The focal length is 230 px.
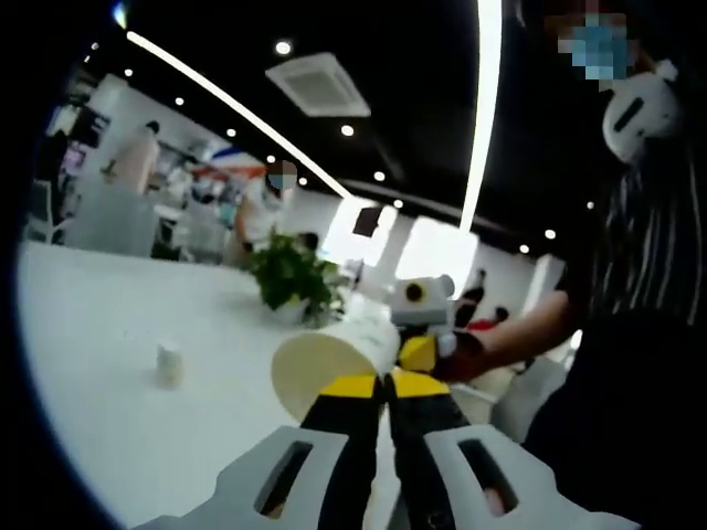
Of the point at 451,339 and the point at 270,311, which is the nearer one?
the point at 451,339

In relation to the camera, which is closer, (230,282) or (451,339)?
(451,339)

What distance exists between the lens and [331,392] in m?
0.089

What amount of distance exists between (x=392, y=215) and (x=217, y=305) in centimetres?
540.2

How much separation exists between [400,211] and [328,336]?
5.887m

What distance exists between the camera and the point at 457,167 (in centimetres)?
330.4

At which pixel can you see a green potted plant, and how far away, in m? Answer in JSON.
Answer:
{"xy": [293, 276], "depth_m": 0.718}

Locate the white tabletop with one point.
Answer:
[99,364]

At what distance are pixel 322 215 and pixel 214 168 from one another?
303.6 centimetres

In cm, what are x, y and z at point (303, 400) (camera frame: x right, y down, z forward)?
(-3.8, 6.6, 10.4)

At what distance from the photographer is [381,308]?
5.942 feet

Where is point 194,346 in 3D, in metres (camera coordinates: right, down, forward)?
(-0.435, 0.176, 0.414)

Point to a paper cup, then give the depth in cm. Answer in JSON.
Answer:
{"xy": [333, 361], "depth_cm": 10.5}

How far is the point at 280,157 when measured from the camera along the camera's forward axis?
198.02 inches

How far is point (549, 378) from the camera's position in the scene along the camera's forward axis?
3.101ft

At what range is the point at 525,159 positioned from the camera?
7.709ft

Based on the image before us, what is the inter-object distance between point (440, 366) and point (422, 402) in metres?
0.230

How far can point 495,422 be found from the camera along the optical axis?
3.376ft

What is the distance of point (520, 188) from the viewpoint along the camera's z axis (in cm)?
303.9

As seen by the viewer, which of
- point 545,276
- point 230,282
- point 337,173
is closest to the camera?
point 230,282
